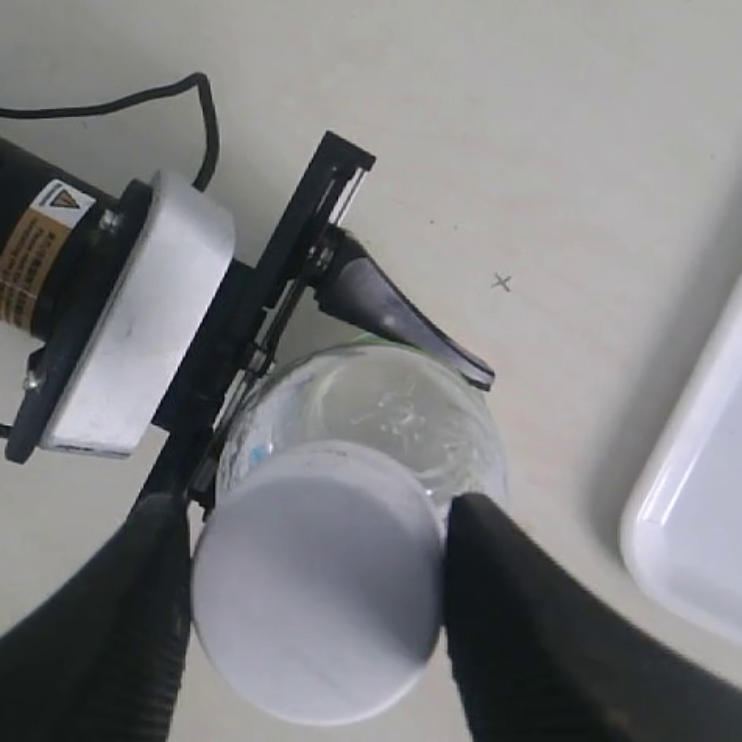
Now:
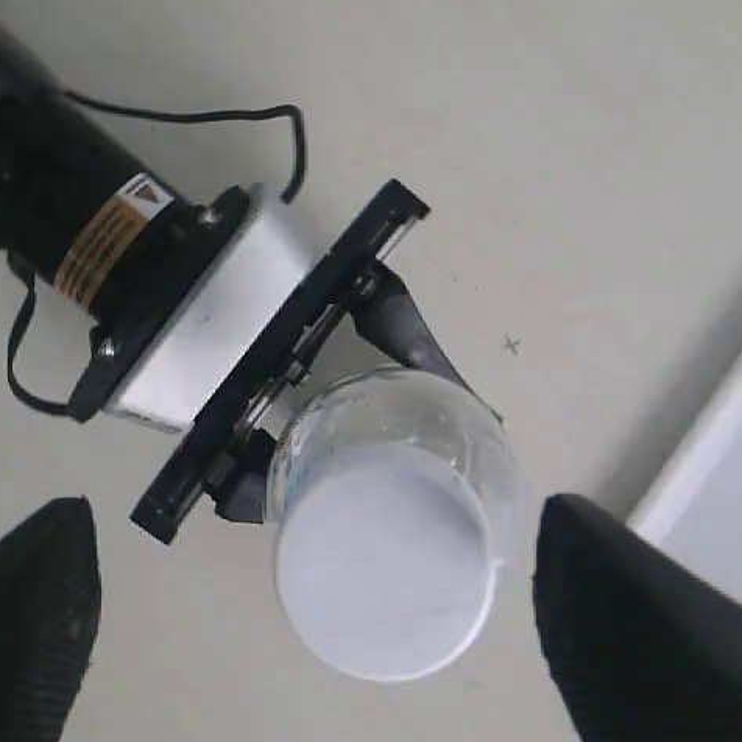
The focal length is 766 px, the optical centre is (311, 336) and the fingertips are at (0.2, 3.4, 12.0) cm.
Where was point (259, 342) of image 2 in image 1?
[197, 344]
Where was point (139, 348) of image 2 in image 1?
[64, 376]
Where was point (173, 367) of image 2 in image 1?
[105, 389]
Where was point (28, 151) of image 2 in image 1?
out of view
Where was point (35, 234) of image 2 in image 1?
out of view
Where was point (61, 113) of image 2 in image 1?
out of view
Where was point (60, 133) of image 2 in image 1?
out of view
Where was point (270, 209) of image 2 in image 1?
[174, 199]
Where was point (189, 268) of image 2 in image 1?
[102, 280]
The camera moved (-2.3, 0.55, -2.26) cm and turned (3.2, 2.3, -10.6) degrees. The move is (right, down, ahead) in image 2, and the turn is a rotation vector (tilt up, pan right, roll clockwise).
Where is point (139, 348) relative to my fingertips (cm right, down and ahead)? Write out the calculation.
In image 1: (64, 376)
Lens distortion: small
With the camera's turn undone = (64, 376) rotated by (-3.2, -2.3, 10.6) degrees = (22, 370)
Disparity in x = 22 - 139 = -117 px
Pixels from centre = 22 - 311 = -289 px
Depth = (focal length × move right - pixels from centre × move ahead) / disparity = (766 × (-2.3) - (-289) × (-2.26)) / (-117) = (-1761.8 - 653.14) / (-117) = -2414.94 / (-117) = 20.6 cm
Right of the camera = (x - centre x) × depth / focal length = (139 - 311) × 20.6 / 766 = -4.6 cm
Down from the camera = (y - centre y) × depth / focal length = (348 - 336) × 20.6 / 766 = 0.3 cm
Offset = (right, down, depth) - fingertips = (-4.6, 0.3, 20.6) - (0.2, 3.4, 12.0) = (-4.8, -3.1, 8.6) cm
Would closing now pinch that exact spot? no
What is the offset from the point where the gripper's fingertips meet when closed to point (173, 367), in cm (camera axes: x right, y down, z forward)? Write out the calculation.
In image 1: (105, 389)
Lens distortion: small
With the camera's turn undone = (105, 389) rotated by (-3.2, -2.3, 10.6) degrees = (61, 390)
Disparity in x = 61 - 173 = -112 px
Pixels from centre = 61 - 311 = -250 px
Depth = (focal length × move right - pixels from centre × move ahead) / disparity = (766 × (-2.3) - (-250) × (-2.26)) / (-112) = (-1761.8 - 565) / (-112) = -2326.8 / (-112) = 20.8 cm
Right of the camera = (x - centre x) × depth / focal length = (173 - 311) × 20.8 / 766 = -3.7 cm
Down from the camera = (y - centre y) × depth / focal length = (367 - 336) × 20.8 / 766 = 0.8 cm
Offset = (right, down, depth) - fingertips = (-3.7, 0.8, 20.8) - (0.2, 3.4, 12.0) = (-3.9, -2.6, 8.8) cm
Would closing now pinch that exact spot? no
